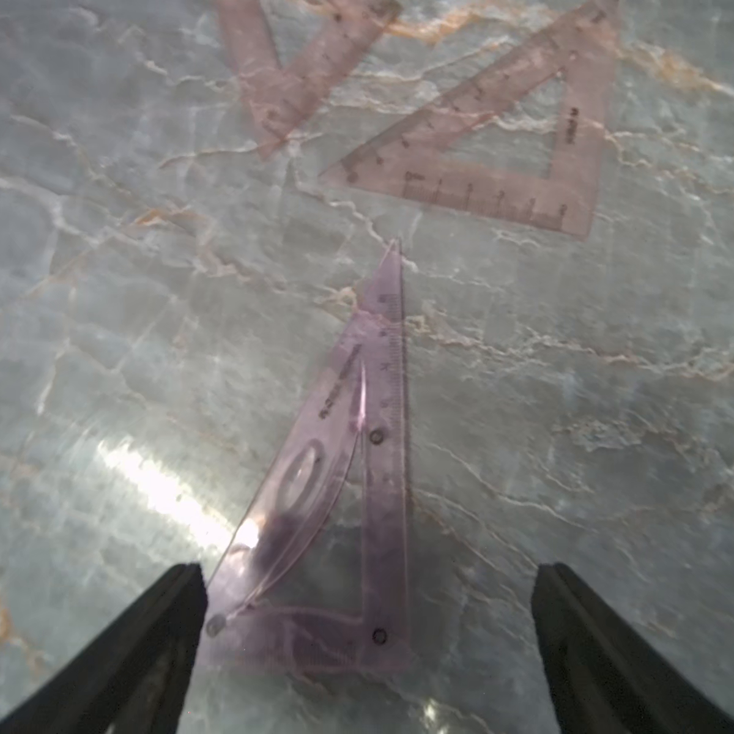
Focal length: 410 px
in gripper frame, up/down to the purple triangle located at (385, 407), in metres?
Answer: up by 0.020 m
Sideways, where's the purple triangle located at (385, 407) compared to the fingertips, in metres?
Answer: right by 0.006 m
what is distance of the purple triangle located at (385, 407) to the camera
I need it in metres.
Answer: 0.125 m
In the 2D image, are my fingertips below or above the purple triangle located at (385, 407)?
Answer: below
